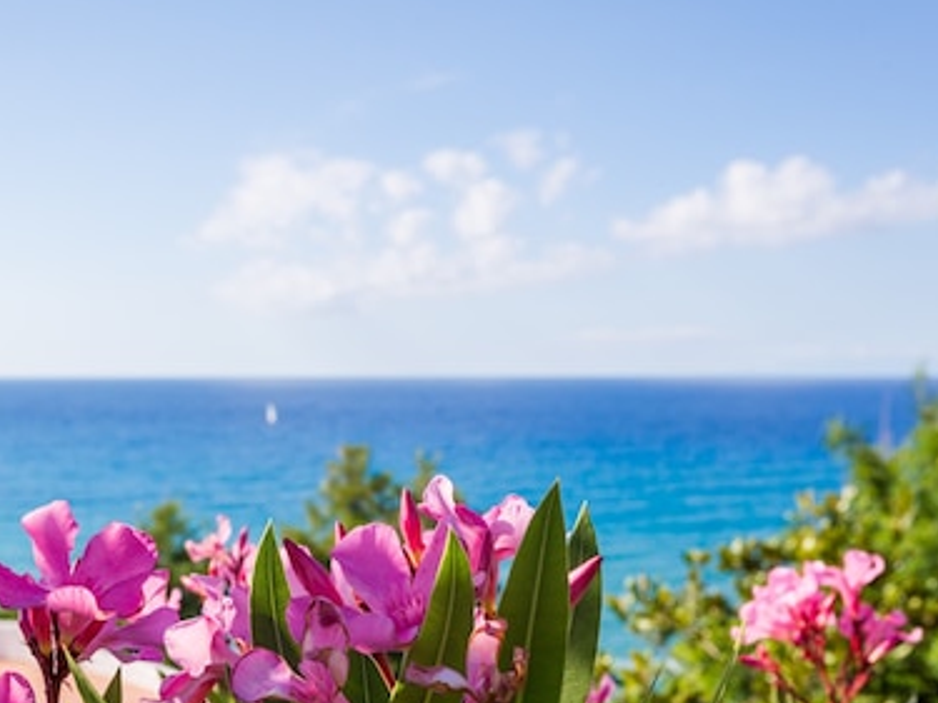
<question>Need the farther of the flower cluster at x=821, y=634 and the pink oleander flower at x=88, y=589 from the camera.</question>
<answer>the flower cluster</answer>
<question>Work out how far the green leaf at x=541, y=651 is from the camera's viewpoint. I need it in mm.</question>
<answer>about 462 millimetres</answer>
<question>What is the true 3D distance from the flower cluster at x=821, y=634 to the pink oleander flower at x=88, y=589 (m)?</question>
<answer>about 0.467 metres</answer>
